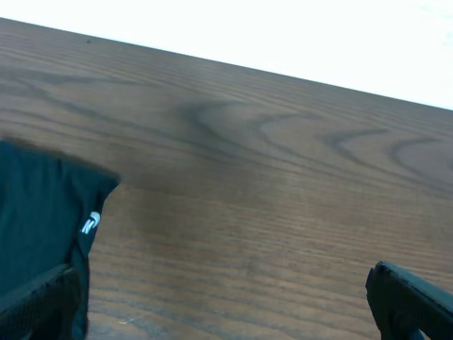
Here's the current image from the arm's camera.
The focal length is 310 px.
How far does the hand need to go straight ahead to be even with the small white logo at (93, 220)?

7.1 in

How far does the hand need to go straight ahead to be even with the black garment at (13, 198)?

7.1 in

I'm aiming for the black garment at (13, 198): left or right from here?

left

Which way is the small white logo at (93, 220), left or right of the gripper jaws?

left

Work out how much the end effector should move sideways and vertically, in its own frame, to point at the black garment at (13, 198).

left 8.1 in and down 3.2 in

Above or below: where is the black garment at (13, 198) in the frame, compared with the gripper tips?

above

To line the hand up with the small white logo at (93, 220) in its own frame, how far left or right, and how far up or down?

left 5.1 in and down 4.2 in

